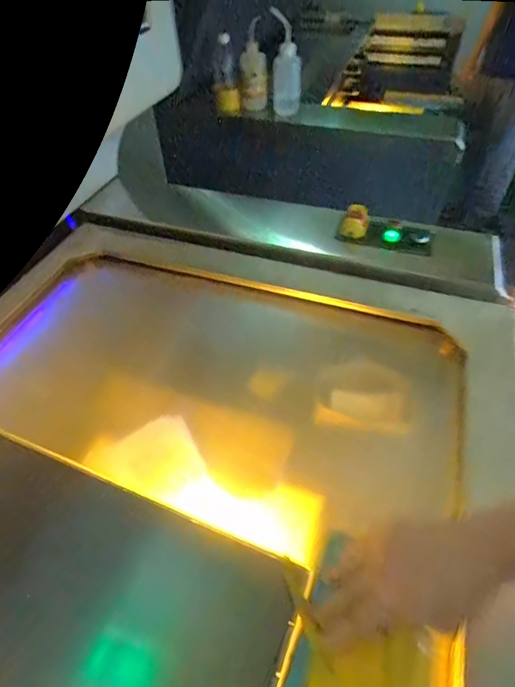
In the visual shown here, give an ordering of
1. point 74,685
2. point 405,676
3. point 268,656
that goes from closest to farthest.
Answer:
point 405,676 < point 74,685 < point 268,656

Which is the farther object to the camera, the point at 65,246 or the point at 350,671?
the point at 65,246

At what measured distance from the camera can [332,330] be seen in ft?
2.50

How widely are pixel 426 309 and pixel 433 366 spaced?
104 millimetres

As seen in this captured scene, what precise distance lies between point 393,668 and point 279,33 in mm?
1322

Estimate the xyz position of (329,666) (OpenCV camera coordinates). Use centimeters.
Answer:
(6.3, 28.2, 34.8)

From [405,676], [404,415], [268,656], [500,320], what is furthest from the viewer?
[404,415]

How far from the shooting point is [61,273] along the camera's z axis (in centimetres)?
85.6

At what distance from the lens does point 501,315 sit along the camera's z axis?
2.248 feet

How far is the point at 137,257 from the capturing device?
82.7 centimetres

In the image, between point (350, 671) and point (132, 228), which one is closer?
point (350, 671)

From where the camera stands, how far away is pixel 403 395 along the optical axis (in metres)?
0.79

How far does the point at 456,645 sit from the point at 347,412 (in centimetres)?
54.8

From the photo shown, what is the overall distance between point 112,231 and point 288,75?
0.73m

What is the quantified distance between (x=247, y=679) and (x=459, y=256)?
2.902 ft

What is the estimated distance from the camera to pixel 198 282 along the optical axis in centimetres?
80.7

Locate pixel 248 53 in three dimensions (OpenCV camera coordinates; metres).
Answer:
(-0.024, -0.812, 1.113)

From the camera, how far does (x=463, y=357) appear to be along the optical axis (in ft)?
2.21

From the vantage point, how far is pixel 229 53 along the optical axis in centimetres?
114.1

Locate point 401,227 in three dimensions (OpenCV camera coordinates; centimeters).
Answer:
(28.1, -22.7, 77.6)

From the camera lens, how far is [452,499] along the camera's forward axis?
0.57m

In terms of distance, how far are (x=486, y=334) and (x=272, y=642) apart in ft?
2.01

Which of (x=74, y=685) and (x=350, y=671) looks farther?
(x=74, y=685)
